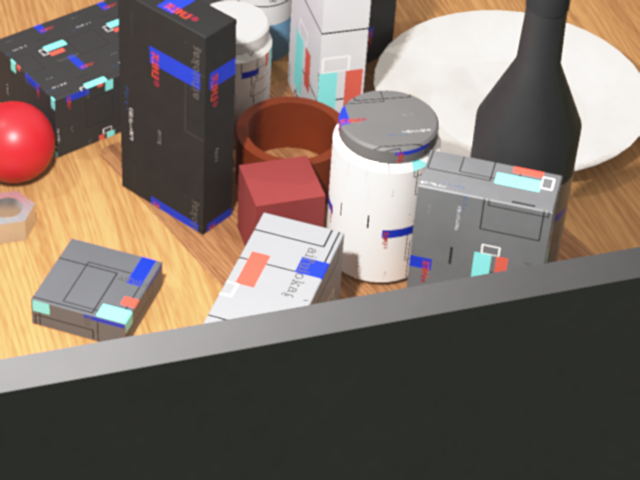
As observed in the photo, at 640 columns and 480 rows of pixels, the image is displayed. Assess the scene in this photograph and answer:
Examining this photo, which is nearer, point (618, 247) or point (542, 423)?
point (542, 423)

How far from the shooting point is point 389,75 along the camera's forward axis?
5.316 ft

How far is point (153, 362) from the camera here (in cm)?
79.9

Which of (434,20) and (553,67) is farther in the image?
(434,20)

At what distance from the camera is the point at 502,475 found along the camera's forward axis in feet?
3.034

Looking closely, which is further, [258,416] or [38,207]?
[38,207]

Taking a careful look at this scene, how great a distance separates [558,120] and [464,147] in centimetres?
29.9

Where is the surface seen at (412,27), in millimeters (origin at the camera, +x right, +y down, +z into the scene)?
(87, -199, 1715)

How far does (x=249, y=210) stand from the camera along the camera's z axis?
1.431 metres

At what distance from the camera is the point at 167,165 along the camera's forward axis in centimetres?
145.9

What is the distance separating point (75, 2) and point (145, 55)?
0.334 meters

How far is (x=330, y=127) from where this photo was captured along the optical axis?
1.531 m

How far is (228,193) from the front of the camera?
1476 millimetres

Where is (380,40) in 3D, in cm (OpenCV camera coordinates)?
(5.5, -18.1, 166.1)

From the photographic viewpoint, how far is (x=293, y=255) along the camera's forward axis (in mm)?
1353

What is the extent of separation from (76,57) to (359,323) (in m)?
0.780

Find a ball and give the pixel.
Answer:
(24, 142)

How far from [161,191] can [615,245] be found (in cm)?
37.2
